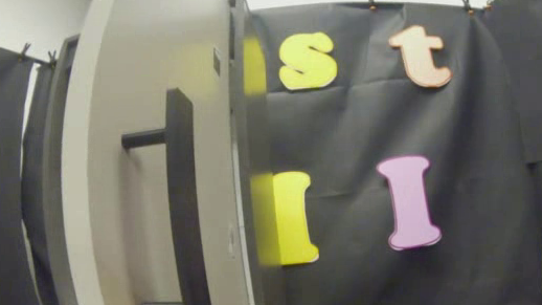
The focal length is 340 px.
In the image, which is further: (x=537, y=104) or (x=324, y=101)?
(x=324, y=101)

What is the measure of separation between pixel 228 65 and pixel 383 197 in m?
0.629

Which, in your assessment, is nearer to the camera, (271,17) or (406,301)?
(406,301)

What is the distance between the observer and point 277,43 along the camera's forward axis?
1.153 meters

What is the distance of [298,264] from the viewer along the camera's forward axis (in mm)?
921

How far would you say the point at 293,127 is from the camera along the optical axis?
41.29 inches

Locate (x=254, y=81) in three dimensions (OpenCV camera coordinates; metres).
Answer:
(-0.033, -0.155, 0.634)

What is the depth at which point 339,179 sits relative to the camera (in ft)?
3.182

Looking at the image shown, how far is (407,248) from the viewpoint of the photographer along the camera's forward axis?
85.6 cm

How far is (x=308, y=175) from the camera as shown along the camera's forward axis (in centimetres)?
99.7

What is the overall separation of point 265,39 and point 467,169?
2.764 ft

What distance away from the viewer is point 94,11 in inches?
5.97

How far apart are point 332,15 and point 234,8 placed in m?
0.703

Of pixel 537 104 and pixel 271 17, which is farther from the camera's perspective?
pixel 271 17

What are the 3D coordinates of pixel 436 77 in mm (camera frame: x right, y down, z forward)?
(506, -291, 949)

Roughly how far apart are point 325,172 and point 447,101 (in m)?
0.453

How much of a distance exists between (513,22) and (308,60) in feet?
2.318

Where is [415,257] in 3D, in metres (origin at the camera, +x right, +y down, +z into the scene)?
(0.410, 0.329, 0.844)

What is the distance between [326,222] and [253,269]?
0.523 metres

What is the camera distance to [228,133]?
0.485 m

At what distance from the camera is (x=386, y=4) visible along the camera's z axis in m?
1.115
